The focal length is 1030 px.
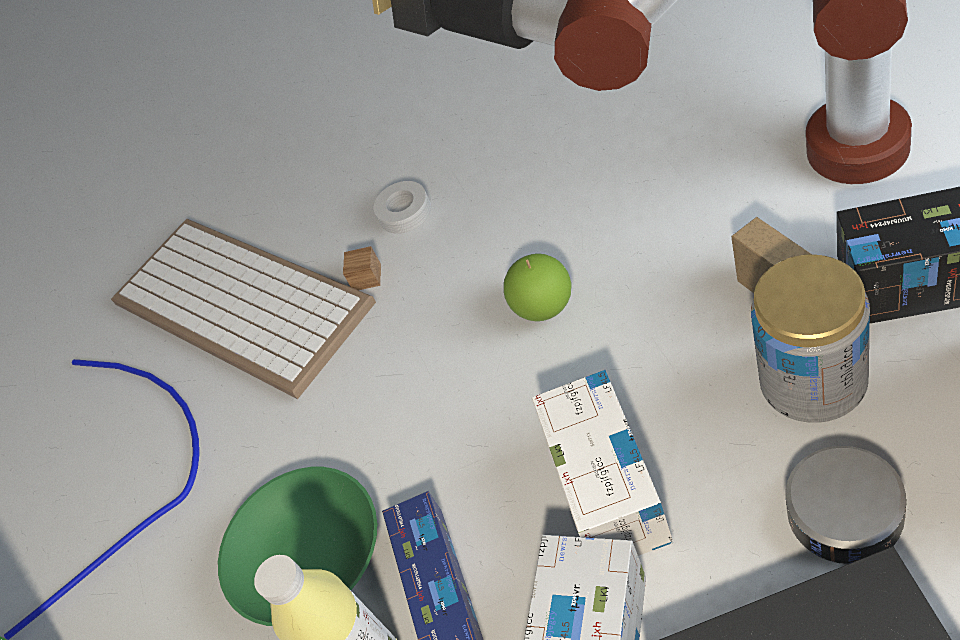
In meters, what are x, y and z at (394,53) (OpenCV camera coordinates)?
(-0.109, -0.341, 1.315)

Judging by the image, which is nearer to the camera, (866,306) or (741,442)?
(866,306)

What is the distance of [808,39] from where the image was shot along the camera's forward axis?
111.7cm

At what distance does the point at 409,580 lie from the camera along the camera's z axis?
32.22 inches

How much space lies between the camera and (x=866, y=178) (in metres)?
0.967

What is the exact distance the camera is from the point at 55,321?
1.187 meters

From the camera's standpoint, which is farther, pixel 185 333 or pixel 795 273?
pixel 185 333

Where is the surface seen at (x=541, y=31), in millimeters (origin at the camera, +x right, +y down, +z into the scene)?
(49, -228, 812)

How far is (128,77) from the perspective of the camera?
4.790 ft

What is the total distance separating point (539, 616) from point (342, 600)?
0.462ft

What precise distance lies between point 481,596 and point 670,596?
0.152m

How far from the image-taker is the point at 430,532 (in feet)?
2.753

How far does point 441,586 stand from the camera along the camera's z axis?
80.7 cm

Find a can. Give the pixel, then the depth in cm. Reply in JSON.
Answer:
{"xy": [845, 503], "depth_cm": 75.9}

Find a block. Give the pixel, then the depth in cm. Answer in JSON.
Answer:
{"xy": [362, 268], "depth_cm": 105.5}

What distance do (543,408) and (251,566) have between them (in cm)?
29.7

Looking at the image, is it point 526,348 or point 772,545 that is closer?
point 772,545

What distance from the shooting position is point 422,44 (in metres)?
1.310

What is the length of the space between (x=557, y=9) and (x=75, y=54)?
101.3cm
